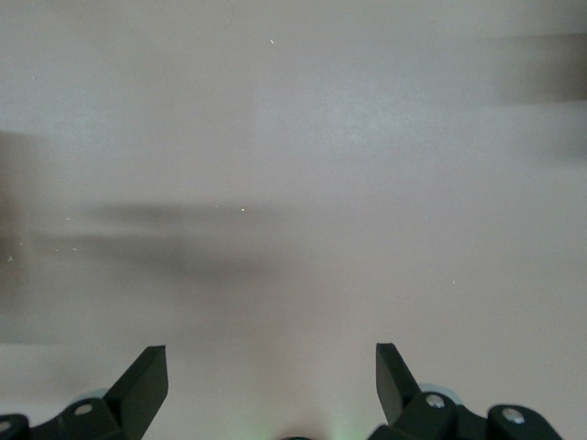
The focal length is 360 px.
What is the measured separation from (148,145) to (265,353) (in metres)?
0.426

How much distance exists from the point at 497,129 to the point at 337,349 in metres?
0.469

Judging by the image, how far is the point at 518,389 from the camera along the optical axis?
658mm

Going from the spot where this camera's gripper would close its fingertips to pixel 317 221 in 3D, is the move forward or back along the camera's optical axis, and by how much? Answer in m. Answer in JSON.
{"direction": "forward", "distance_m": 0.448}

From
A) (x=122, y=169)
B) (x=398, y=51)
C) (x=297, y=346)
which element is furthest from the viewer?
(x=297, y=346)

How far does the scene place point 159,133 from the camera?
591 mm

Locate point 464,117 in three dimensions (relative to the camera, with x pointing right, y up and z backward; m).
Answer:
(0.274, 0.168, -0.573)

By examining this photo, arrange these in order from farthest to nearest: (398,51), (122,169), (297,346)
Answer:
(297,346), (122,169), (398,51)

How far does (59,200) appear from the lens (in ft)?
2.025

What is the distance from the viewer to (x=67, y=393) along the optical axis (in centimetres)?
68.8

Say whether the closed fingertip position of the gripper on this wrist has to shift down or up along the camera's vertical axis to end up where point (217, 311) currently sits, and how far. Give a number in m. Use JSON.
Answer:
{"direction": "down", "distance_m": 0.104}

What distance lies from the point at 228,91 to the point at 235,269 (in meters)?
0.304

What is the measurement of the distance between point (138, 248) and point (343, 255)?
1.190ft

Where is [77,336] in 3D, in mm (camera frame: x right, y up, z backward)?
(-413, -218, -665)

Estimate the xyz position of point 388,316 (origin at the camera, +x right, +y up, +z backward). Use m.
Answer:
(0.167, -0.172, -0.640)

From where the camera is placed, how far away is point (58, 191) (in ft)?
2.016

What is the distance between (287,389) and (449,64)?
0.636m

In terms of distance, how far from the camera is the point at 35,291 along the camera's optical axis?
0.650 m

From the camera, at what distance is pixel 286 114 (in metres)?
0.581

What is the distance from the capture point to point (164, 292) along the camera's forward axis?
0.644 metres

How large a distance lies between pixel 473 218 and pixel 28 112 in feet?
2.537

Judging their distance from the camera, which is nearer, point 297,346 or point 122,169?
point 122,169

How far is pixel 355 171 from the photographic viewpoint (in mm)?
595

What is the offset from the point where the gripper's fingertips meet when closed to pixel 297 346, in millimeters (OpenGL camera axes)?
(14, -173, -492)

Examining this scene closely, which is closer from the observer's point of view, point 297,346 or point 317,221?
point 317,221

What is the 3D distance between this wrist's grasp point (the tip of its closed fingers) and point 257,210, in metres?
0.458
